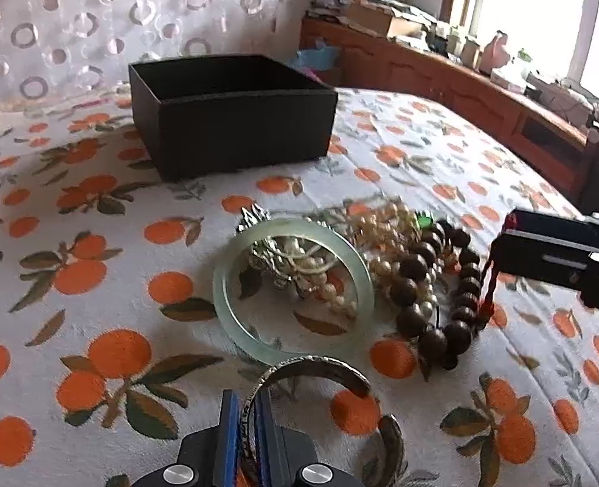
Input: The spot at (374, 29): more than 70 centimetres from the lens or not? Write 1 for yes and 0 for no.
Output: 1
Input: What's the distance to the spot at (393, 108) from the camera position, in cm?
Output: 44.6 centimetres
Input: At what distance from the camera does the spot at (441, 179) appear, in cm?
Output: 30.7 centimetres
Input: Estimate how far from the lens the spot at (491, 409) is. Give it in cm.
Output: 14.4 centimetres
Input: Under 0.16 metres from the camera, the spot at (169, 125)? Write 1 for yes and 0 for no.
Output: 0
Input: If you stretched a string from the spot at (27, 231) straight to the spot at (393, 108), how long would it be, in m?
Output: 0.418 metres
